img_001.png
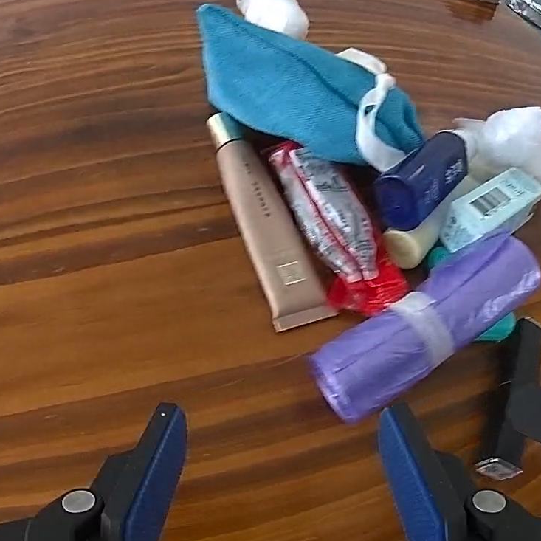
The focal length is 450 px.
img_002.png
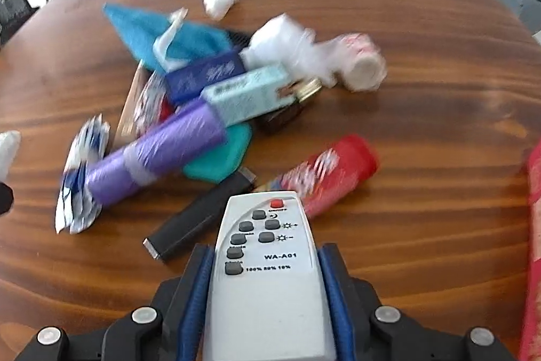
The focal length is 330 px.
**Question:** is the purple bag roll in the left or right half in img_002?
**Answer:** left

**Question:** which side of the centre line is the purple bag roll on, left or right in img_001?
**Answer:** right

